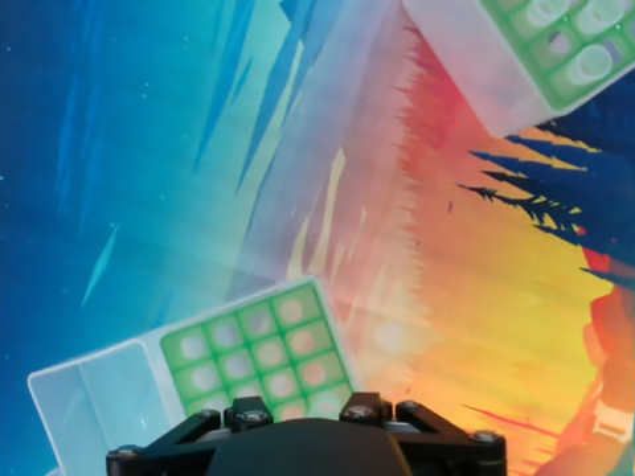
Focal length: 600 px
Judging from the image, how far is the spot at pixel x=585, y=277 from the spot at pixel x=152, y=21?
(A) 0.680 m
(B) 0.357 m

B

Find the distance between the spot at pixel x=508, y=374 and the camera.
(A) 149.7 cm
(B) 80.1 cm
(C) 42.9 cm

C

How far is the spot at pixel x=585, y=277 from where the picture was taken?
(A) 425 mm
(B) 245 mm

A

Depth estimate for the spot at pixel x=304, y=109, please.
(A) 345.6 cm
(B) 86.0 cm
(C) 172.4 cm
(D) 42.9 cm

D

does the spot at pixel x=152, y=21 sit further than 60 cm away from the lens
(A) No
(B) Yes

A

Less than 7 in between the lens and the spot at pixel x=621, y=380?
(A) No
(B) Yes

A

